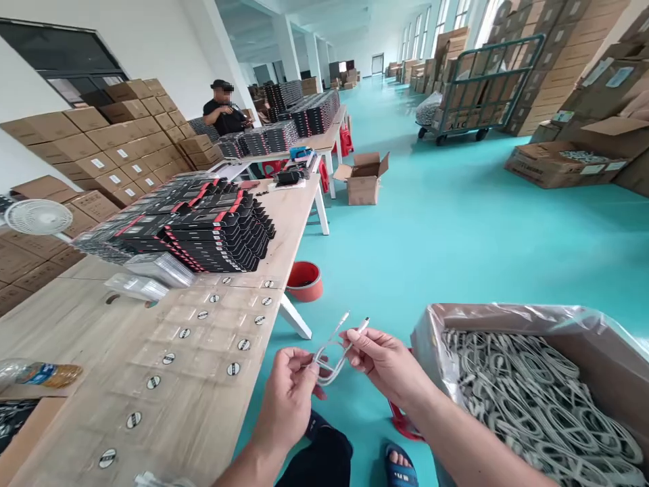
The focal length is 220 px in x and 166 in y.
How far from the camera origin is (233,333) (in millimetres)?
642

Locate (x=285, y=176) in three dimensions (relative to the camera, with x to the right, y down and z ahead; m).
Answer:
(-0.281, -0.615, 1.460)

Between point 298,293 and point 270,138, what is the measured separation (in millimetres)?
1894

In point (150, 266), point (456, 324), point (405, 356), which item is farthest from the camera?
point (150, 266)

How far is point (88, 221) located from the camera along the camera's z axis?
6.455 ft

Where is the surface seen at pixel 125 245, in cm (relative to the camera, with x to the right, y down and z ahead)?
(-77.0, 0.8, 74.7)

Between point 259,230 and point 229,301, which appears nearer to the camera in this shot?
point 229,301

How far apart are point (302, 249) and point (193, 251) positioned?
1145 mm

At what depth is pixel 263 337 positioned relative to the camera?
0.633 m

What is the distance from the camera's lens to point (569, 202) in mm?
2140

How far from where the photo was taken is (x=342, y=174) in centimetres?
222.8

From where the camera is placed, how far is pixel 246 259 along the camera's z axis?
790mm

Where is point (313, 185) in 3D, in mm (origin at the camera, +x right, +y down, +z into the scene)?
(-80, -509, 1400)

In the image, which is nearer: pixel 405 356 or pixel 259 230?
pixel 405 356

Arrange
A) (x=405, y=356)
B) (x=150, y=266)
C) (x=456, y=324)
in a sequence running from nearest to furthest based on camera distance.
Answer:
(x=405, y=356) < (x=456, y=324) < (x=150, y=266)

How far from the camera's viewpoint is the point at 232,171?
2070 millimetres

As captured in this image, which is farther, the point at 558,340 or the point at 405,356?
the point at 558,340

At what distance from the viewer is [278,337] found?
1091mm

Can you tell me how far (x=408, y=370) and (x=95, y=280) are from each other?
4.441ft

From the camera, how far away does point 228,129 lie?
7.579 ft

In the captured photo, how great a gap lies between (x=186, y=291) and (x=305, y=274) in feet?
2.435

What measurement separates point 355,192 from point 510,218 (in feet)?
4.409

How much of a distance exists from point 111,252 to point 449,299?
6.037 feet
